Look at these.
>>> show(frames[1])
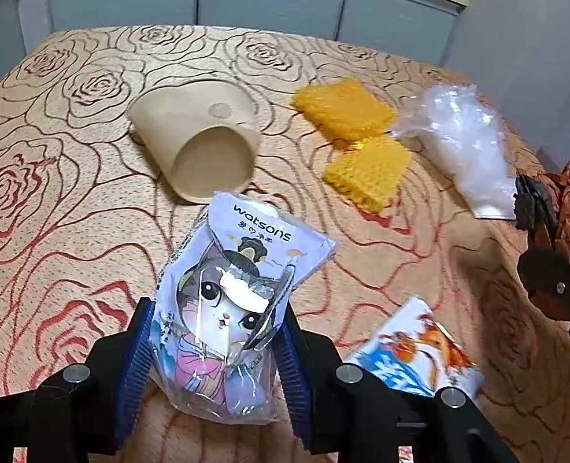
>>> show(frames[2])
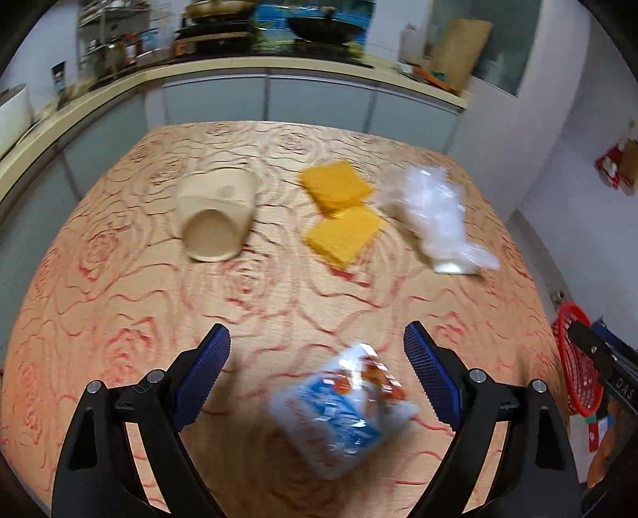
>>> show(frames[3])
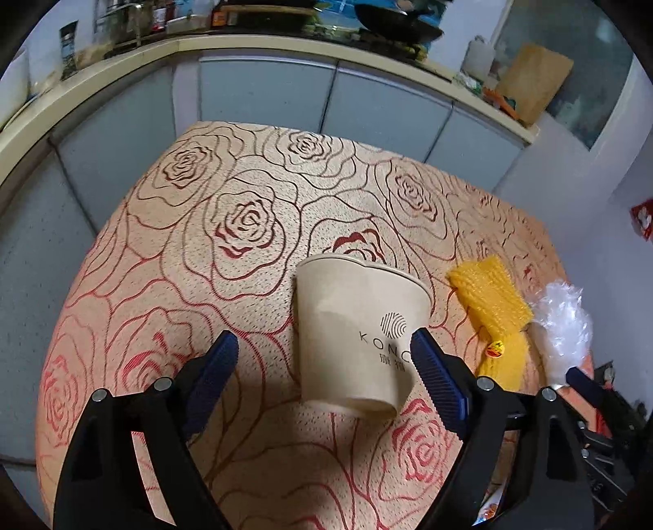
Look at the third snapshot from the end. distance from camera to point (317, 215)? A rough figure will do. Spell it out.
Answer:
twenty-three centimetres
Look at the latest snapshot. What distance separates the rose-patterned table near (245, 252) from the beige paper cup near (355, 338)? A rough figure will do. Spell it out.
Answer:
eleven centimetres
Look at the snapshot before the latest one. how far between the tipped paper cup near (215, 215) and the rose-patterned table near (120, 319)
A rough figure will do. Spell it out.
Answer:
twelve centimetres
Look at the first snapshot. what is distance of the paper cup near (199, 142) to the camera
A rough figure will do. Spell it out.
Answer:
eighteen centimetres
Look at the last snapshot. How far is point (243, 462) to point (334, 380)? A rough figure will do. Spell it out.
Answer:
eight centimetres
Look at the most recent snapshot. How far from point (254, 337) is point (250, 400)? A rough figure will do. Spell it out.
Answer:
four centimetres
